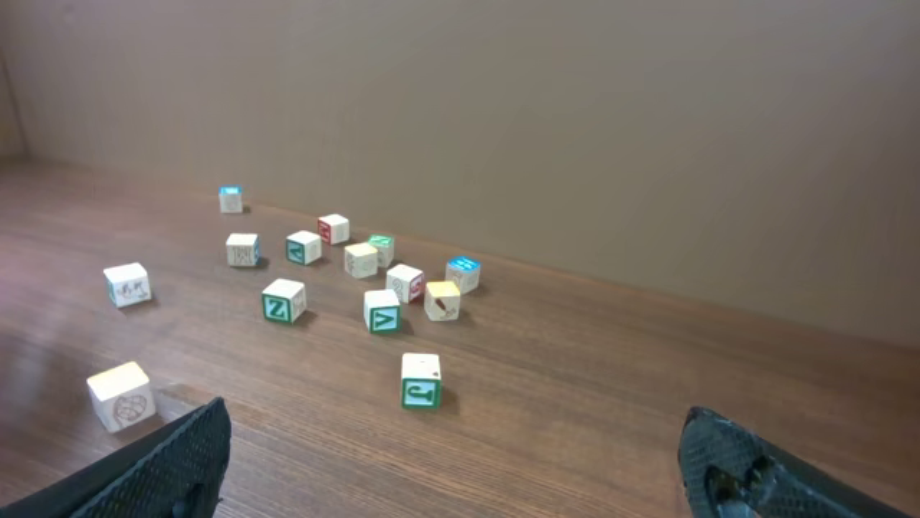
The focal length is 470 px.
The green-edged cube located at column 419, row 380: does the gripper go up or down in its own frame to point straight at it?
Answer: down
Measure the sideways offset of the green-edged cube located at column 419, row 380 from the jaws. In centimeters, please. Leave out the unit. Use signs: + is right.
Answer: -2.9
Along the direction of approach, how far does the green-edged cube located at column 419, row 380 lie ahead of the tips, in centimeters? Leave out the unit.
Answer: 21.0
